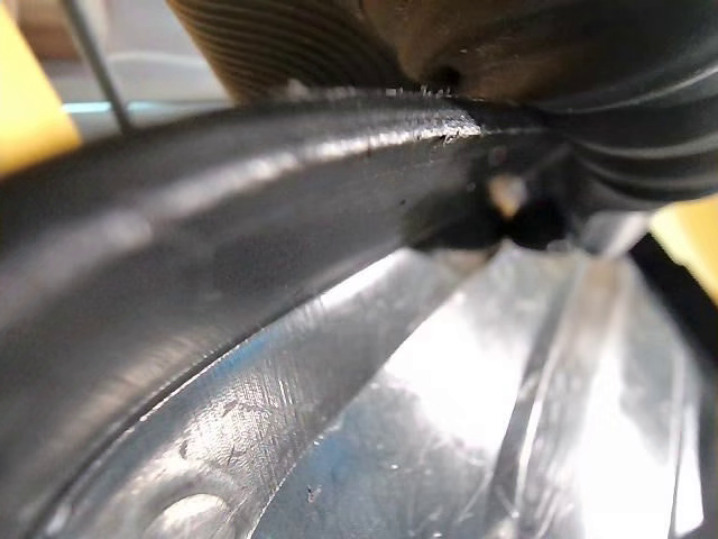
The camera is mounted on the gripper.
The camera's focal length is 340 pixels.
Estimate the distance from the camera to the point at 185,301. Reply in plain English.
The depth is 3.6 centimetres.

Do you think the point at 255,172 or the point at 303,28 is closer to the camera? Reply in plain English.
It looks like the point at 255,172 is nearer.

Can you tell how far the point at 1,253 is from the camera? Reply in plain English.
About 2.3 centimetres from the camera.

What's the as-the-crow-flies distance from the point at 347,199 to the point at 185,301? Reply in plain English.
It's about 2.2 centimetres.

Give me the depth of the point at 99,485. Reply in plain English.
I'd estimate 4.1 centimetres.

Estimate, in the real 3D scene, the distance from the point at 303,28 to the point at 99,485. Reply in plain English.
Roughly 7.9 centimetres in a straight line.

